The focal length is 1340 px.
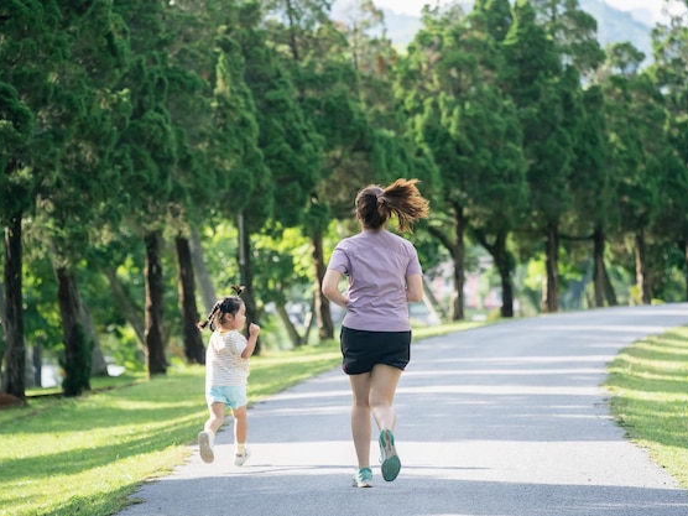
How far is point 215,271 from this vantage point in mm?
63045

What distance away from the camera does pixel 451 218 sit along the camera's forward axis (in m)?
51.3

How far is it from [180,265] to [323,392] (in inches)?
688

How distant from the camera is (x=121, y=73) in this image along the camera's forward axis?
26.0 m

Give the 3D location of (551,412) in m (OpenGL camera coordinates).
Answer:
(2.16, -1.62, -13.99)

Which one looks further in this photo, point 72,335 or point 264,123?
point 264,123

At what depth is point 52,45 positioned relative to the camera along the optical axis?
22717 mm

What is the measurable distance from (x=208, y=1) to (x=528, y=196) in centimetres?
1625

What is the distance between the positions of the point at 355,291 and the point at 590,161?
142 ft

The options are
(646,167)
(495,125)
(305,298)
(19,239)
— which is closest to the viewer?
(19,239)

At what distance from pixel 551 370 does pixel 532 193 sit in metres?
29.5

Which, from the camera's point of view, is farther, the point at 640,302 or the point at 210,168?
the point at 640,302

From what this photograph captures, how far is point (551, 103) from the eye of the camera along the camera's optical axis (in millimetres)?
49755

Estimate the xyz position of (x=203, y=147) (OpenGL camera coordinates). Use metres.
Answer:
(-3.40, 2.67, -32.57)

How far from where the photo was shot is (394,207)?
8380 millimetres

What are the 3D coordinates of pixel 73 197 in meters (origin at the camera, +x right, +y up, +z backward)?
(-5.07, 1.14, -25.25)

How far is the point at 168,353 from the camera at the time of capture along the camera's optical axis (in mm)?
66108

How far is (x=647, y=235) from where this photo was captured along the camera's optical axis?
6022 cm

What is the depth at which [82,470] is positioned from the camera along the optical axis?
13204 mm

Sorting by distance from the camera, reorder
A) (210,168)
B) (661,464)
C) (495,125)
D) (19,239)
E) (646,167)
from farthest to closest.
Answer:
(646,167)
(495,125)
(210,168)
(19,239)
(661,464)

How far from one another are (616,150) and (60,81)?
114 feet

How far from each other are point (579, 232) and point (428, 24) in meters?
10.7

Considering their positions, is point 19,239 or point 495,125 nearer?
point 19,239
